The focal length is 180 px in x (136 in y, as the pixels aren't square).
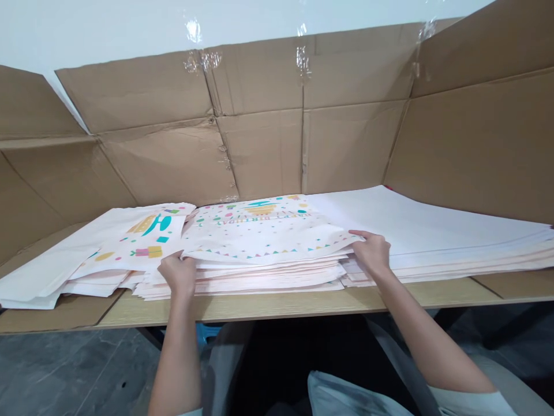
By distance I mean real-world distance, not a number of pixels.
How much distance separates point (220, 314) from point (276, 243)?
20.8 centimetres

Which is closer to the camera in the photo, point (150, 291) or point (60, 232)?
point (150, 291)

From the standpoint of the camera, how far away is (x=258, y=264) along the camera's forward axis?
14.27 inches

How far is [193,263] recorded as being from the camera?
0.332 meters

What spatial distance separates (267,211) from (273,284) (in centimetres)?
37.6

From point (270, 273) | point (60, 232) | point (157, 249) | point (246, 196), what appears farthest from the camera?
point (246, 196)

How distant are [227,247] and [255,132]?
531 millimetres

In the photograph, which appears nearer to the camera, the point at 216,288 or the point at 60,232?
the point at 216,288

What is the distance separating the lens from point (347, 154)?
0.747 m

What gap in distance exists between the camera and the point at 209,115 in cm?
57.4

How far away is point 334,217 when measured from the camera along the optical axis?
57.0 centimetres

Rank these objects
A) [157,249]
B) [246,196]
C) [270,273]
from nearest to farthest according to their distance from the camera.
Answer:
[270,273] < [157,249] < [246,196]

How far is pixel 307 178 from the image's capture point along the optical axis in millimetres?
784

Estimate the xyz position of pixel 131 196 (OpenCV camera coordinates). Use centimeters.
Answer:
(-62.5, -6.5, 69.1)

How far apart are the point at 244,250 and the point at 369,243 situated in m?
0.248

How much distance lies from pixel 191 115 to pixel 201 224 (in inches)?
19.28

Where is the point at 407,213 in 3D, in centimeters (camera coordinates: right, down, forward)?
(37.1, 2.2, 58.3)

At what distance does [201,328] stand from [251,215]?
0.755 meters

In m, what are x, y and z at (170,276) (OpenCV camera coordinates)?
(-0.187, 0.160, 0.294)

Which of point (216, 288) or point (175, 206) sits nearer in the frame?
point (216, 288)

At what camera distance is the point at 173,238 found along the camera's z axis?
1.541 feet

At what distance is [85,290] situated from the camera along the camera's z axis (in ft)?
1.056

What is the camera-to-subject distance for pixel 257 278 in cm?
35.4
